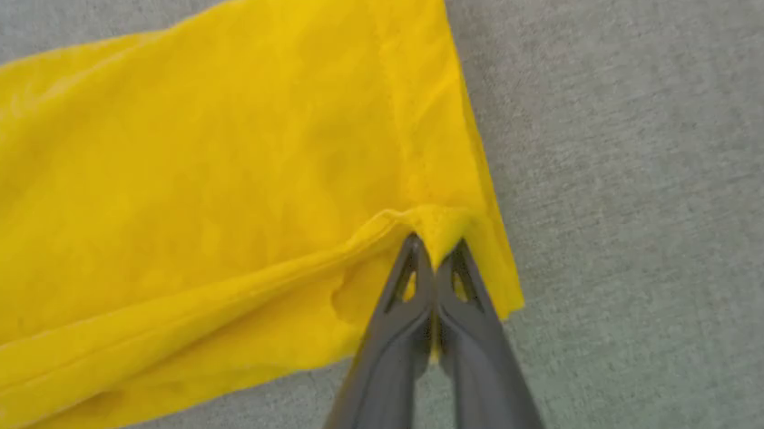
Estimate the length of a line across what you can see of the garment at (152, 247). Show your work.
True size ≈ 10.1 cm
Endpoints: (93, 42), (198, 402)
Size in the image = √((198 - 93)² + (402 - 42)²) = 375 px
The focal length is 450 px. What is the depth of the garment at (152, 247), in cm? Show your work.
Depth = focal length · true size / size in the image = 450 · 10.1 / 375 = 12.1 cm
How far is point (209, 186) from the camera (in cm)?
11.2
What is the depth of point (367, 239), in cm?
10.5
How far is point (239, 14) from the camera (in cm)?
11.4
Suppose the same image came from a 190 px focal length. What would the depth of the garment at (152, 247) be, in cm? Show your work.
Depth = focal length · true size / size in the image = 190 · 10.1 / 375 = 5.1 cm
